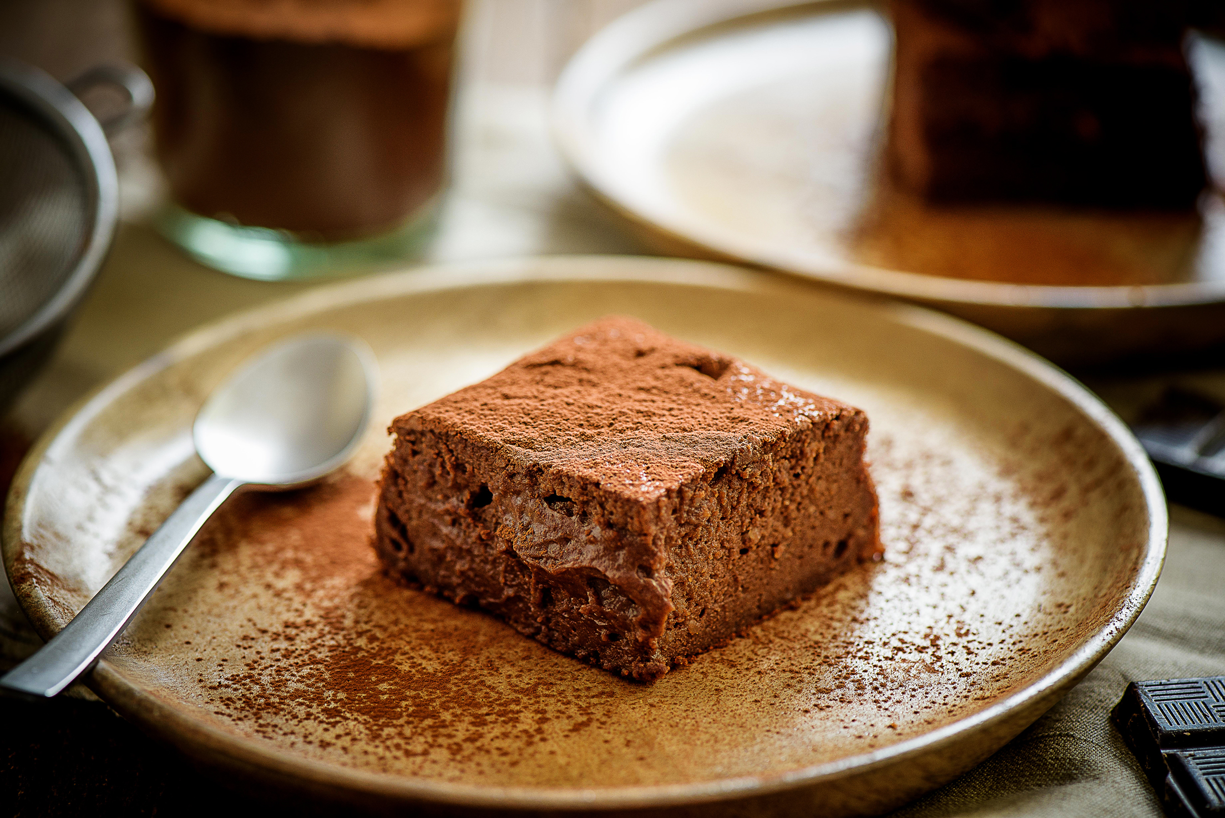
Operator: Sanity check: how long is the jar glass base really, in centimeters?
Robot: 5.3 centimeters
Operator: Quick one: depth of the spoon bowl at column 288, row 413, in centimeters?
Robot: 27.6 centimeters
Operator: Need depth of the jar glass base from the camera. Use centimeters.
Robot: 34.0 centimeters
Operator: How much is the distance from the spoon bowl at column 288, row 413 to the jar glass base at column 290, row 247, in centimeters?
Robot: 7.3 centimeters
